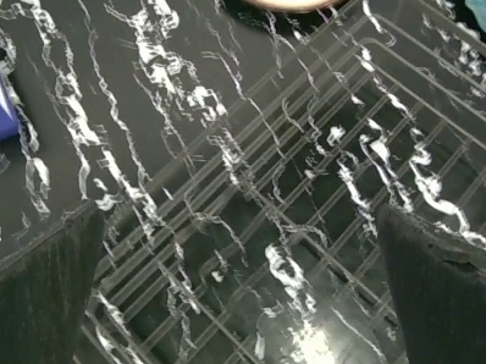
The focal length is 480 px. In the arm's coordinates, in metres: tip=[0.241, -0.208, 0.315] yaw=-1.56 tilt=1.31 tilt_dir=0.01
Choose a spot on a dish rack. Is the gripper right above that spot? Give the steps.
Dish rack: at (241, 324)
Going straight down, the gripper lands at: (242, 321)
Offset right in the image ≈ -0.001 m
Offset up in the image ≈ -0.003 m
Image right, in the arm's axes = (cos(yaw), sin(yaw)) = (cos(-1.56), sin(-1.56)) = (0.011, -1.000)
Image up, in the arm's axes = (-sin(yaw), cos(yaw)) = (1.000, 0.011)
Move = offset right × image right + offset up × image up = -0.001 × (0.011, -1.000) + (-0.003) × (1.000, 0.011) = (-0.003, 0.001) m
Goal = tip + move = (0.241, -0.208) + (-0.003, 0.001) = (0.238, -0.207) m
Distance to move = √((-0.003)² + 0.001²) = 0.003 m
Lined up (within 0.02 m)? 0.003 < 0.02, so yes
